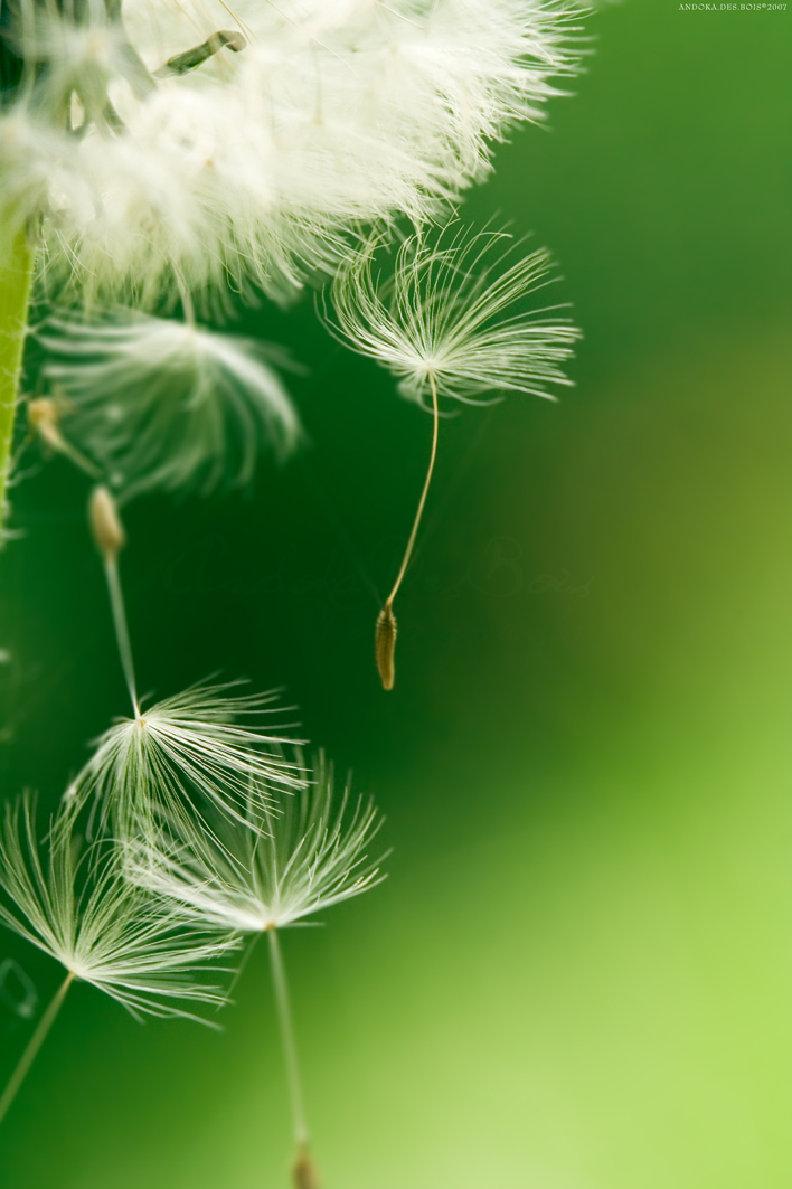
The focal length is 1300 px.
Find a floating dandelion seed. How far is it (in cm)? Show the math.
Location: (450, 339)
Edge pixels: (385, 689), (468, 232)
Size in the image = √((468 - 385)² + (689 - 232)²) = 464 px
True size ≈ 1.8 cm
Depth = focal length · true size / size in the image = 1300 · 1.8 / 464 = 5.0 cm
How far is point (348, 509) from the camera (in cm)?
6.6
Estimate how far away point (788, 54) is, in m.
0.070
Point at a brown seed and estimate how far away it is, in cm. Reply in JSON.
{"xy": [385, 645], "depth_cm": 4.8}
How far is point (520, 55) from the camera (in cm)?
4.8
